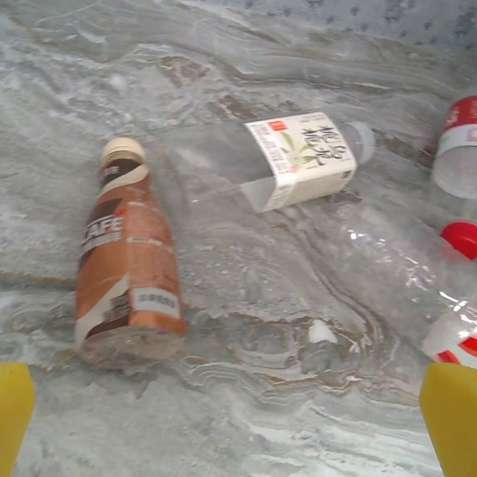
Would the claim 'the white cap @ (x=367, y=138) sits to the left of the red cap @ (x=464, y=236) from the camera's view' be a mistake?
(A) yes (B) no
B
Would a stick that only spans the distance from the camera to the brown bottle @ (x=130, y=325) be long enough to touch the red cap @ (x=464, y=236) from the camera?
(A) no (B) yes
A
Looking at this photo, which side of the brown bottle @ (x=130, y=325) holds the white cap @ (x=367, y=138), right or left?
(A) right (B) left
A
Split the photo with one vertical cut so the brown bottle @ (x=130, y=325) and the red cap @ (x=464, y=236) land in different parts: is the brown bottle @ (x=130, y=325) in the right or left part?
(A) right (B) left
B
